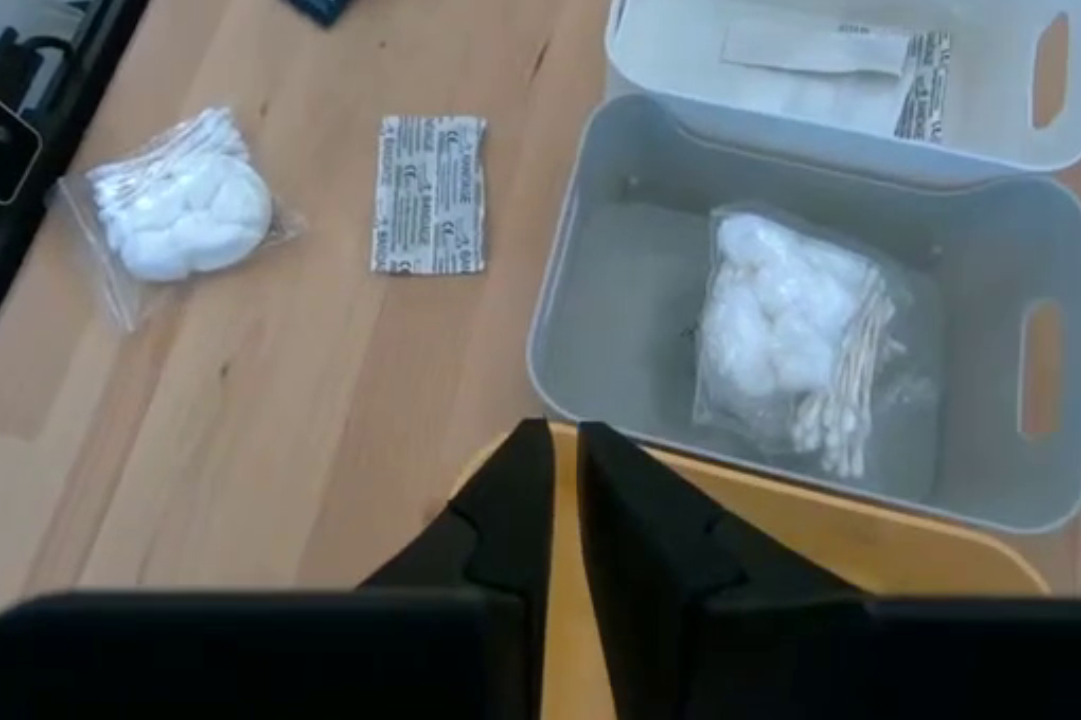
- the silvery printed sachet grasp width: 56 mm
- the silvery printed sachet z distance from camera: 350 mm
